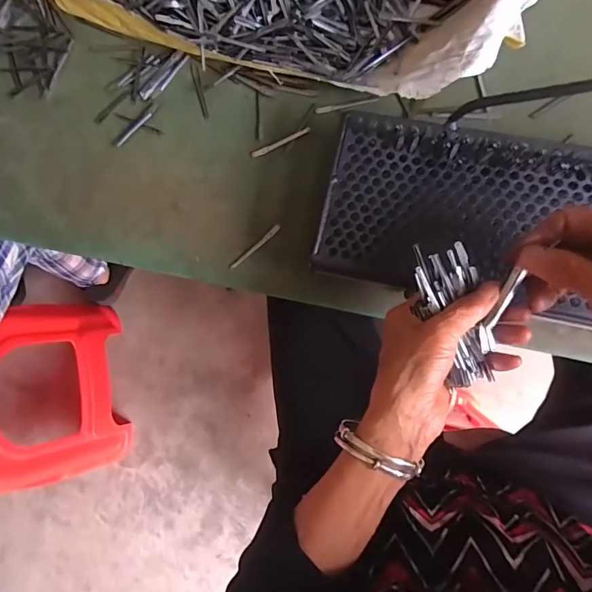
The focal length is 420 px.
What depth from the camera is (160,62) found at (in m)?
0.478

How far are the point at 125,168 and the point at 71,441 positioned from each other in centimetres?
65.7

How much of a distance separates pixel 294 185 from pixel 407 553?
1.176 feet

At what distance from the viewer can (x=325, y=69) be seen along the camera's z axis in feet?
1.444

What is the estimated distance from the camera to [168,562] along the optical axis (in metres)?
0.961

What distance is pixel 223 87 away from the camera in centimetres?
47.0

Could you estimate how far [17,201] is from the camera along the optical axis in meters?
0.476

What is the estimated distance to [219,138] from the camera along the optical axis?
0.464 metres

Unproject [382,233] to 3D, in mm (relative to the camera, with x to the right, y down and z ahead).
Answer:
(77, -55, 372)

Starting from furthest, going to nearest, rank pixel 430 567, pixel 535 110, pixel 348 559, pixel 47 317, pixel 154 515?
pixel 154 515 > pixel 47 317 > pixel 535 110 > pixel 430 567 > pixel 348 559

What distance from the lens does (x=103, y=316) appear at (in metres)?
1.043

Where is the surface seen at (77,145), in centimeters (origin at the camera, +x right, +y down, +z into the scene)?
(-24.9, -17.1, 47.6)

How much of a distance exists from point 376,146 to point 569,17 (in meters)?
0.266

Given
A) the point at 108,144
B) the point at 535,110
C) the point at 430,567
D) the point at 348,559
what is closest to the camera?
the point at 348,559

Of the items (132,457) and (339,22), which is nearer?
(339,22)

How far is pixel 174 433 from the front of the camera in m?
1.030

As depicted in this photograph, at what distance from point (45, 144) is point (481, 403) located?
971mm

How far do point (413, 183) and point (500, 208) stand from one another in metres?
0.075

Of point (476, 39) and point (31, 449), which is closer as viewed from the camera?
point (476, 39)

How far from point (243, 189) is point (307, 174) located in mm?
72

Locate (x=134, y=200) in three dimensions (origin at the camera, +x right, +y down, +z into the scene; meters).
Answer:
(-0.176, -0.104, 0.457)

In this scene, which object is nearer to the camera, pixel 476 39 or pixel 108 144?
pixel 476 39

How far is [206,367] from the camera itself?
105.5cm
